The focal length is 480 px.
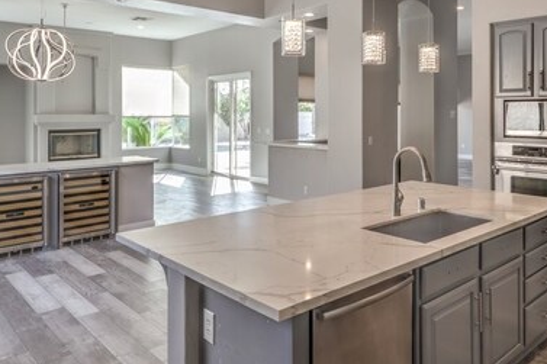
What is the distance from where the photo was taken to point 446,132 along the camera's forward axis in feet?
25.7

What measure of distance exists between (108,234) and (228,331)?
4276mm

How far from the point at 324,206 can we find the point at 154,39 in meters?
9.98

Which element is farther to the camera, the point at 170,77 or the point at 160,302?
the point at 170,77

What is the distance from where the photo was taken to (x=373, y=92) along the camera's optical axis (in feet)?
18.6

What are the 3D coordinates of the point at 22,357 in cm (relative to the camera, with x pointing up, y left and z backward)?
(-103, 149, -295)

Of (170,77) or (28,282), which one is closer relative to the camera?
(28,282)

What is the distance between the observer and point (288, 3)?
20.7 ft

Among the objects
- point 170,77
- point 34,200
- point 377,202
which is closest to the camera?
point 377,202

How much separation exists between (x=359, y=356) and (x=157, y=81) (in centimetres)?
1118

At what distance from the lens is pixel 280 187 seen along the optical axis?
7.26 meters

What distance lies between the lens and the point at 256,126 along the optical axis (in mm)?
9871

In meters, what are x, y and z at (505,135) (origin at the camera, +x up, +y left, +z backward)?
(0.42, -2.09, -4.25)

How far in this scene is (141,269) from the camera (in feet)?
14.9

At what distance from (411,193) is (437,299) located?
1.36 m

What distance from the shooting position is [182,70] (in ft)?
38.5

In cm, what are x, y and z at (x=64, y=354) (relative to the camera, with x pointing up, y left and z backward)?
(-103, 125, -298)

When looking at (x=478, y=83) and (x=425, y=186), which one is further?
(x=478, y=83)

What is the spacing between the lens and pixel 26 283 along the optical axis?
4194 millimetres

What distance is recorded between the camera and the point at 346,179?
5.87 metres

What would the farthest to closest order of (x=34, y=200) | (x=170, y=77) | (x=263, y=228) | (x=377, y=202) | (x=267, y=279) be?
(x=170, y=77) > (x=34, y=200) > (x=377, y=202) > (x=263, y=228) > (x=267, y=279)

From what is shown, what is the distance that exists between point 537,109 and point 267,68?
603cm

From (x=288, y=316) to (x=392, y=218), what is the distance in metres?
1.31
